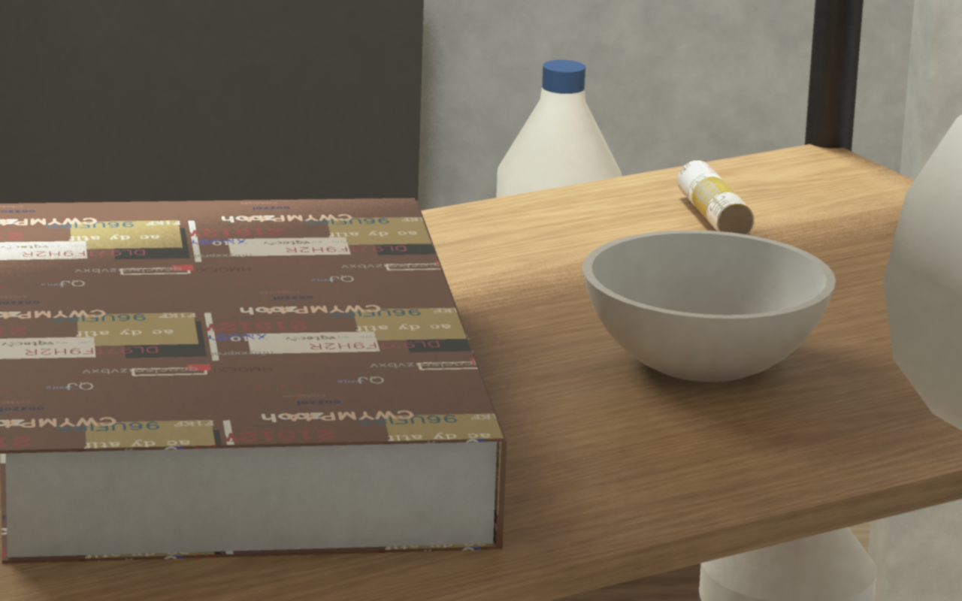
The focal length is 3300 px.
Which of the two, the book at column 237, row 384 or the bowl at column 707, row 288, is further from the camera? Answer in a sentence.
As for the book at column 237, row 384 and the bowl at column 707, row 288, the farther away is the bowl.

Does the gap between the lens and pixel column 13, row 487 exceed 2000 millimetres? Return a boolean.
False

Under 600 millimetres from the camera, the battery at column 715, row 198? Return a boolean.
False

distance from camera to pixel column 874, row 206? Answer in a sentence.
Pixel column 874, row 206 appears at a camera distance of 1239 millimetres.

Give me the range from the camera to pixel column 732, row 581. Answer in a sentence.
Looking through the camera, pixel column 732, row 581 is about 1220 millimetres away.

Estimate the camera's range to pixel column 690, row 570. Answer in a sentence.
The distance between the lens and pixel column 690, row 570 is 2353 millimetres.

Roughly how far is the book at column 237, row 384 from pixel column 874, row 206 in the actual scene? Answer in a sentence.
The Euclidean distance from the book at column 237, row 384 to pixel column 874, row 206 measures 357 millimetres.

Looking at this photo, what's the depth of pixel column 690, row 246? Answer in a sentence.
The depth of pixel column 690, row 246 is 1111 millimetres.

